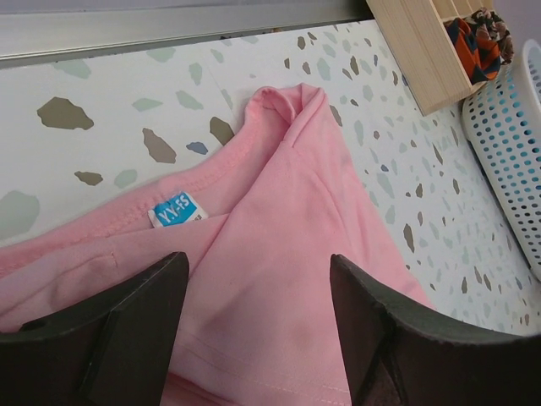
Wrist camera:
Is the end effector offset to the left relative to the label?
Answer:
No
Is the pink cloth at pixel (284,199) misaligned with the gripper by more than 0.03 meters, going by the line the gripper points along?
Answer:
No
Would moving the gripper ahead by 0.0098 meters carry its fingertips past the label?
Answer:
No
